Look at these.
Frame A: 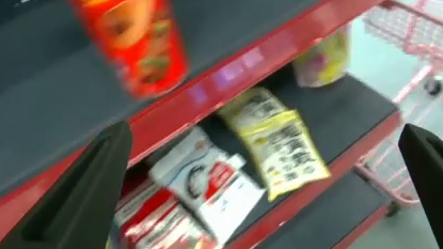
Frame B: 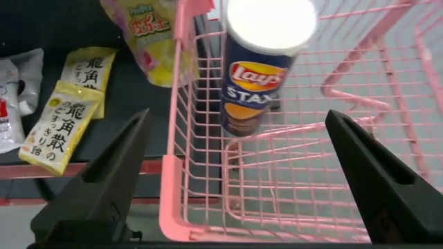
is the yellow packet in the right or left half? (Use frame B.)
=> left
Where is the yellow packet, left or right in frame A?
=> right
